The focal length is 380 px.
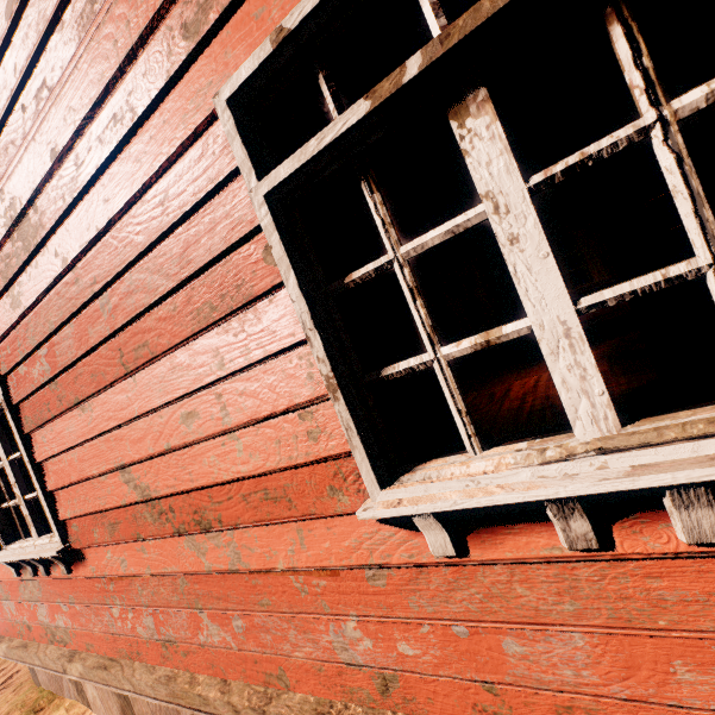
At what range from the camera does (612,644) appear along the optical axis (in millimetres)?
1062

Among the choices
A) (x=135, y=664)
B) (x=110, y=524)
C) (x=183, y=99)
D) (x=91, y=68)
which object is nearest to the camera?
(x=183, y=99)

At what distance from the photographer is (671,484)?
0.84 metres

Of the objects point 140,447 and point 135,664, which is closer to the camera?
point 140,447

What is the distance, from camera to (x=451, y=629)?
1.31 m

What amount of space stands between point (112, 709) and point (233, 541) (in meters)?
2.92

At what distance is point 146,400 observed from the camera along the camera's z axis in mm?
1866

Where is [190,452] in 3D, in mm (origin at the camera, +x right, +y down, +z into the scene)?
(-787, 449, 1802)

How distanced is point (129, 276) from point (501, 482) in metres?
1.77

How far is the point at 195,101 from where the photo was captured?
135cm

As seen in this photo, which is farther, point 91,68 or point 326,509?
point 91,68

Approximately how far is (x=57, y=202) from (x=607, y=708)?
295 cm

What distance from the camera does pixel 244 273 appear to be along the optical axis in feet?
4.63

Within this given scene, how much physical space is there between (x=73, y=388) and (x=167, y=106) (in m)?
1.65

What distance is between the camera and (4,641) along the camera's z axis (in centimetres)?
375

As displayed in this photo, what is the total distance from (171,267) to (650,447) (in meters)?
1.72

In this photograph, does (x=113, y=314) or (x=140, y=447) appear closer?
(x=113, y=314)

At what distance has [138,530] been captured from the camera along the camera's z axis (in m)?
2.16

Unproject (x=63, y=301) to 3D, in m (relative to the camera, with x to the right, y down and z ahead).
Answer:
(-1.60, -0.30, 2.06)

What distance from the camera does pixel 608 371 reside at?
15.0 ft

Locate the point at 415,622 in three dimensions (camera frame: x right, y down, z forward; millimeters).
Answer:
(204, 931, 1351)

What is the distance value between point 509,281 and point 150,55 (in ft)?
26.3

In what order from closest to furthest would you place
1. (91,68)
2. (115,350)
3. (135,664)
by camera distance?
(91,68) → (115,350) → (135,664)
